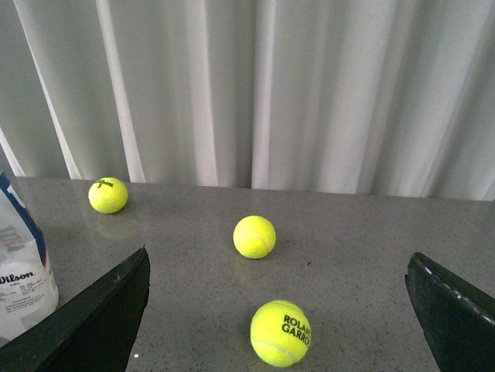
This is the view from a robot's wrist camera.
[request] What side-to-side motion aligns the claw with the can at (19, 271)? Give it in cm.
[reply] 25.0 left
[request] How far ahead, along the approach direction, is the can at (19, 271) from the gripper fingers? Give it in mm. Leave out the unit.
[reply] 159
